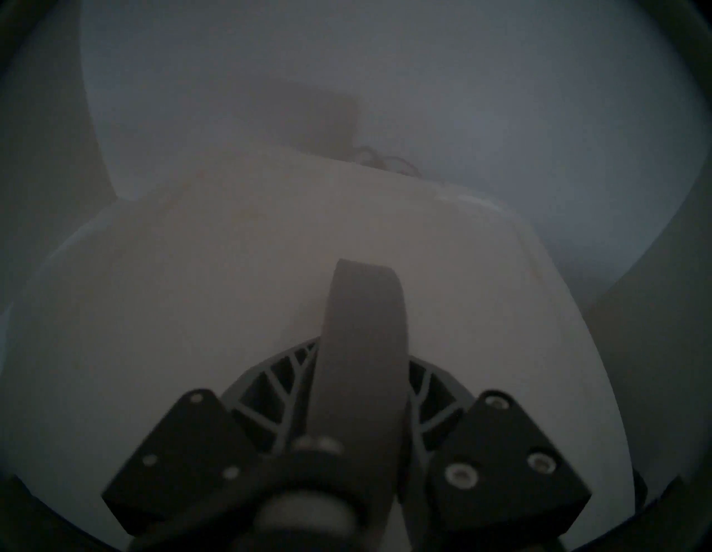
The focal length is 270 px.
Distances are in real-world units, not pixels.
The estimated distance from point (357,43) to point (266,34) is 105 millimetres.
The real-world distance between point (131,163) and point (172,42) is approximately 246 millimetres.
In camera coordinates, point (436,147) has a depth of 321 millimetres.
